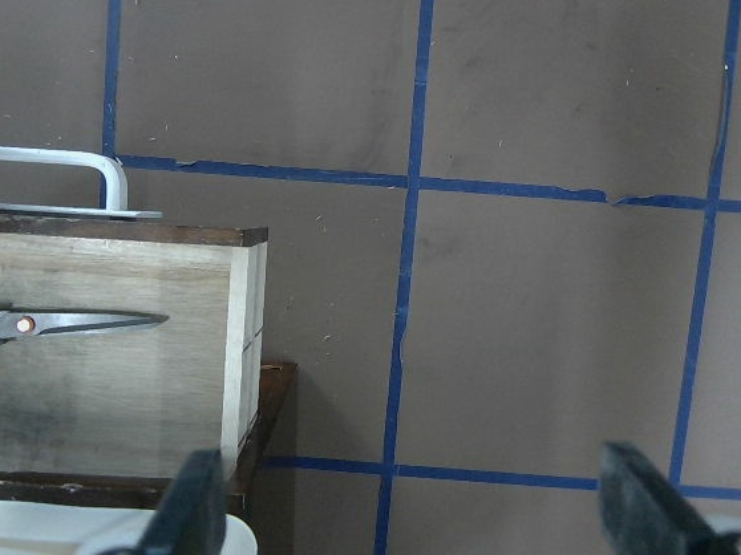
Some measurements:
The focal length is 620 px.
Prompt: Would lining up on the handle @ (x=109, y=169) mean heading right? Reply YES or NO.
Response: NO.

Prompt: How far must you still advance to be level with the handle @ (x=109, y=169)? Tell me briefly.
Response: 23.2 centimetres ahead.

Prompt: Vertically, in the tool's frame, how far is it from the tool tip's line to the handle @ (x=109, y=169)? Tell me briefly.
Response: Looks like 7.7 centimetres up.

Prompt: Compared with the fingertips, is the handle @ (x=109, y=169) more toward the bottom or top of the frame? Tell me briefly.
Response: The handle @ (x=109, y=169) is closer to the top edge than the fingertips.

